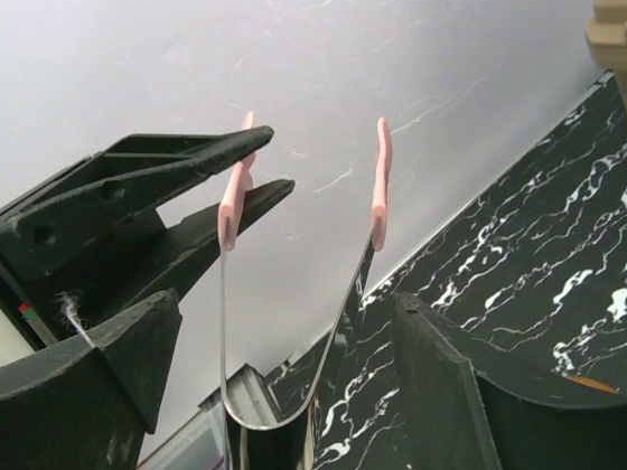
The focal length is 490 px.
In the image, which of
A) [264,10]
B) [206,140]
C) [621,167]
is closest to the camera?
[206,140]

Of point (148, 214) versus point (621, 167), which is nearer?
point (148, 214)

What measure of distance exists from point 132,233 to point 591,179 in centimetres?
56.8

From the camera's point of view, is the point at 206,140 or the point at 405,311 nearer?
the point at 405,311

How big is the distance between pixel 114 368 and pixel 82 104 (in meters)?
0.49

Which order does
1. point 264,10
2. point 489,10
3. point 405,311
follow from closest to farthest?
point 405,311
point 264,10
point 489,10

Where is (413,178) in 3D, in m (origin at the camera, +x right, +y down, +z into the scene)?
(0.144, -0.081, 0.704)

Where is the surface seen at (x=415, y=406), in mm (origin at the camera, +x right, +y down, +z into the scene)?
(24, 41, 114)

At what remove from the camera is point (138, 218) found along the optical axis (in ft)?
0.78

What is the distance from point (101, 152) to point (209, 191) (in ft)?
1.20

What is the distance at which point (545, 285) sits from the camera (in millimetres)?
531

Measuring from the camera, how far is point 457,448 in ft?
0.28

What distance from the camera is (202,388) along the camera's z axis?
0.70 metres

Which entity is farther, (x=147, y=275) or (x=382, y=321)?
(x=382, y=321)

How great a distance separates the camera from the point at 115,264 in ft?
0.71

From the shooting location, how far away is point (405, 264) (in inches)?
26.79

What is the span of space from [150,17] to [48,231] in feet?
1.35

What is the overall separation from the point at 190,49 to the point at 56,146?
17.8 centimetres

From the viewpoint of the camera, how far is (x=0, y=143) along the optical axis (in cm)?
49.4

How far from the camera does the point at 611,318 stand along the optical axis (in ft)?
1.52

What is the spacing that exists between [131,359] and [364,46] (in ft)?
1.88

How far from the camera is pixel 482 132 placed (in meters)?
0.72

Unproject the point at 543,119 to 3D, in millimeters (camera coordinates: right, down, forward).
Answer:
(346, -174, 738)
